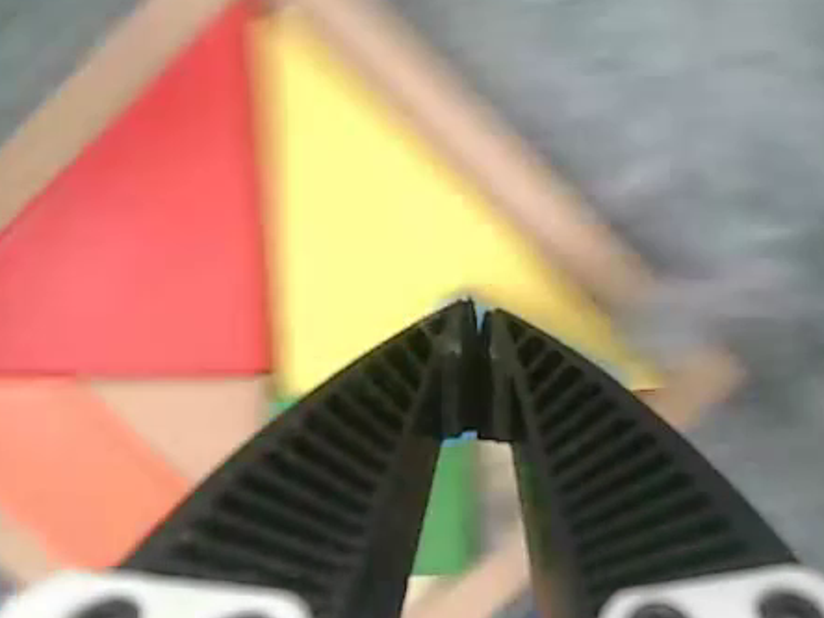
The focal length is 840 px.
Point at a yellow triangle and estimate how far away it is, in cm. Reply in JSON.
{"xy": [379, 232], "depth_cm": 15.2}
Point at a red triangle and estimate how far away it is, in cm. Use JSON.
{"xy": [127, 273], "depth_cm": 14.8}
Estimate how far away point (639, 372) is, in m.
0.159
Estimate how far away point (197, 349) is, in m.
0.150
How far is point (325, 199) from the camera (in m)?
0.150
